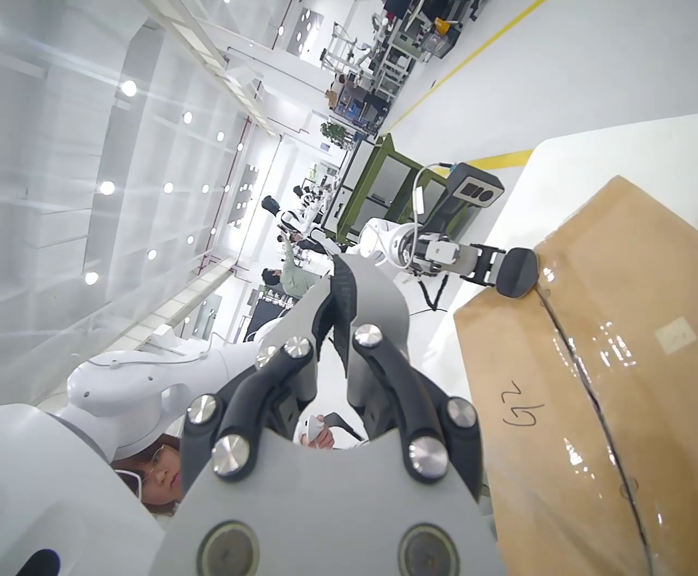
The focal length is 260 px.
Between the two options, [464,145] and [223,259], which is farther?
[223,259]

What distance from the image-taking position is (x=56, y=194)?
3235 millimetres

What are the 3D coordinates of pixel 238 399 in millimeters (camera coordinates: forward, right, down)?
(68, -27, 34)

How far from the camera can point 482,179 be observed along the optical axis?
1.010ft

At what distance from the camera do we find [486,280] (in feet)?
1.08

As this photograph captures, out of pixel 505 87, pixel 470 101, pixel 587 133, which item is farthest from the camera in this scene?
pixel 470 101

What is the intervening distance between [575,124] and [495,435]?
1534mm

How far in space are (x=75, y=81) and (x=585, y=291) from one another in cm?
519.0

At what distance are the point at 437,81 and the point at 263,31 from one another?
16.053 ft

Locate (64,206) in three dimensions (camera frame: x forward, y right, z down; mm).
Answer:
(3382, -3869, -927)

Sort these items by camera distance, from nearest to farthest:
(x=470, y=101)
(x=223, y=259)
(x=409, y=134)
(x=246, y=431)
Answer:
(x=246, y=431), (x=470, y=101), (x=409, y=134), (x=223, y=259)

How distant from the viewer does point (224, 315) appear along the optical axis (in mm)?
6233

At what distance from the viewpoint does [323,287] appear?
0.384 feet

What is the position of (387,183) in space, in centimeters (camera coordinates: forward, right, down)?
(171.4, 30.8, -59.4)

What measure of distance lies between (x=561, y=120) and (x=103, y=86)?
5.28 meters

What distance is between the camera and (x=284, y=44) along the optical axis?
18.436 feet

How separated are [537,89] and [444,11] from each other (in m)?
2.53

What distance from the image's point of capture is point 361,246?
49.1cm

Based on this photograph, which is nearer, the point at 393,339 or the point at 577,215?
the point at 393,339

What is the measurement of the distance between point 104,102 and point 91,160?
33.40 inches

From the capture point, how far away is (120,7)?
3.10 m

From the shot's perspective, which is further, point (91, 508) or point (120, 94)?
point (120, 94)

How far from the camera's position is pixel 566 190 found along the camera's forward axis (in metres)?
0.42
